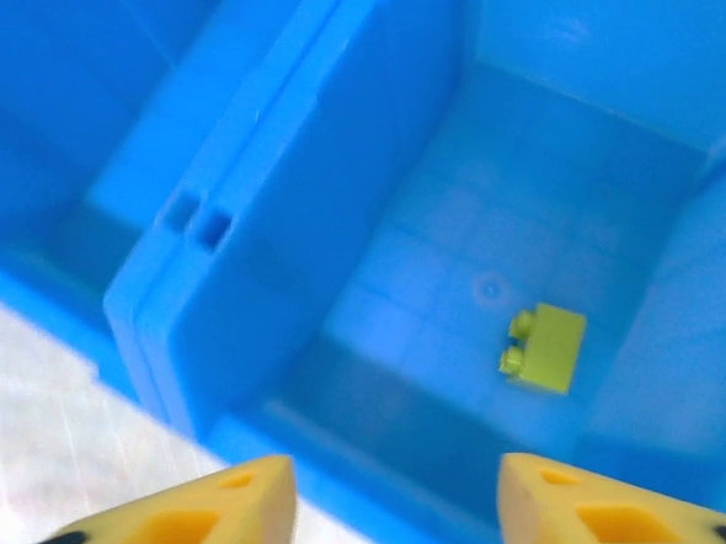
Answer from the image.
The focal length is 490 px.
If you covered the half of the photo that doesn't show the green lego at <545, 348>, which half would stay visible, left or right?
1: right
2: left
1
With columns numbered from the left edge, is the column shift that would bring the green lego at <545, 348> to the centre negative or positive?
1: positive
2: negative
2
